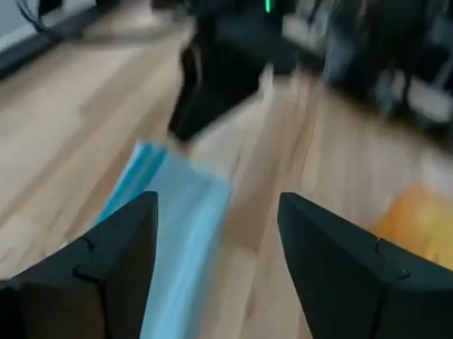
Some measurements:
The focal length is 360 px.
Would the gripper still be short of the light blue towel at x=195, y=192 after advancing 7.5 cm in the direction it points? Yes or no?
Yes.
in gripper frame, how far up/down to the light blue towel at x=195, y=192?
9.0 cm down.
